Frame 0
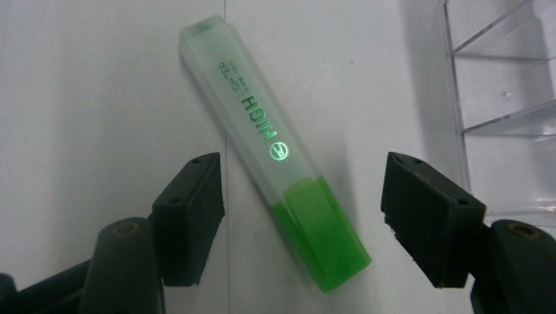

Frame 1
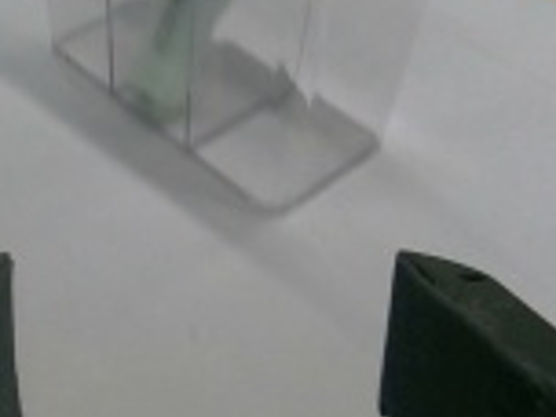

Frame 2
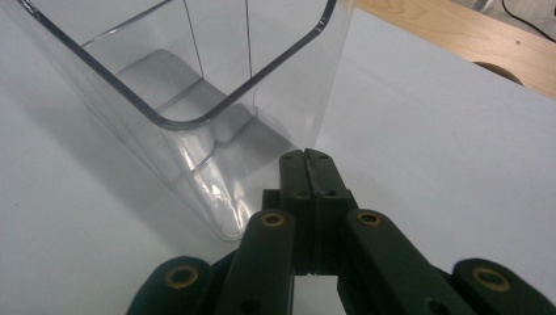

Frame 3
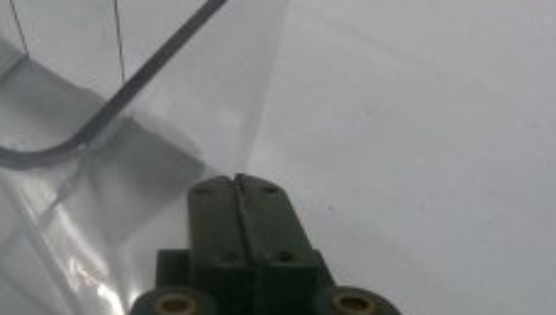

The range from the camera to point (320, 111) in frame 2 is 164 mm.
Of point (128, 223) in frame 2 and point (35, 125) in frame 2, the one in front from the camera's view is point (128, 223) in frame 2.
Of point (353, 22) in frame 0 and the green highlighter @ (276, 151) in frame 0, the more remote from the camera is point (353, 22) in frame 0.
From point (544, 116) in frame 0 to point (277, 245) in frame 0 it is 116 mm.
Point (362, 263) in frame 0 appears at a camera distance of 108 mm.
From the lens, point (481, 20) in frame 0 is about 153 mm away.
